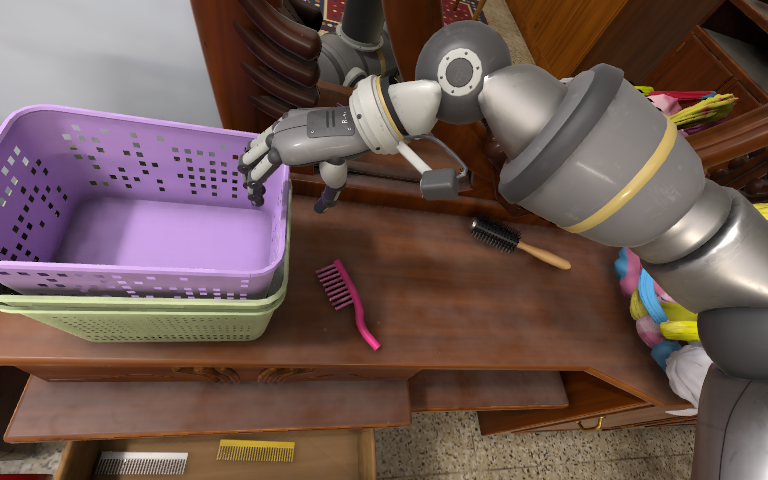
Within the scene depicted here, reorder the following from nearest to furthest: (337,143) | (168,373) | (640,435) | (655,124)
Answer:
1. (655,124)
2. (337,143)
3. (168,373)
4. (640,435)

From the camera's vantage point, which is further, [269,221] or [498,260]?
[498,260]

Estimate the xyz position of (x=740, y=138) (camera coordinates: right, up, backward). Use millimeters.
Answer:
(667, 190, -685)

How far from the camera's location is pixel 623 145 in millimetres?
230

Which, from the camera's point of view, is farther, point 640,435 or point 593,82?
point 640,435

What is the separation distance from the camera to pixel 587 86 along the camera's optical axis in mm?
238

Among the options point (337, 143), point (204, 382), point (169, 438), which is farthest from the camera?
point (169, 438)

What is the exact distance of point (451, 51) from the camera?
0.824ft

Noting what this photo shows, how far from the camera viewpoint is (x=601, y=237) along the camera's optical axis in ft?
0.89

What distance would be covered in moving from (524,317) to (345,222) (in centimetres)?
40.1

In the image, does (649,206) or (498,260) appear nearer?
(649,206)

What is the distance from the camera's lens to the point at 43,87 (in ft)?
1.88

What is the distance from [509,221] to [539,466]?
3.440ft

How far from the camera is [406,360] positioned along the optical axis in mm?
610

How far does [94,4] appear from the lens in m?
0.48

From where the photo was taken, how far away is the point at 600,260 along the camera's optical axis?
2.870 feet

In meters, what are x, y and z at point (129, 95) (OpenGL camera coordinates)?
(-0.414, 0.235, -0.595)

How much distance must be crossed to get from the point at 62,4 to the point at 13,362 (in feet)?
1.54

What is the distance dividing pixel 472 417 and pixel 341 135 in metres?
1.36

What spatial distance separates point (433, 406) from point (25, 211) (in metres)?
0.80

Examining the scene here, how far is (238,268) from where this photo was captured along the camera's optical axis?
19.22 inches

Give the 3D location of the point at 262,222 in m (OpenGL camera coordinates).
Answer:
(-0.178, 0.026, -0.536)

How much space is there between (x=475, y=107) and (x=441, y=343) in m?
0.47
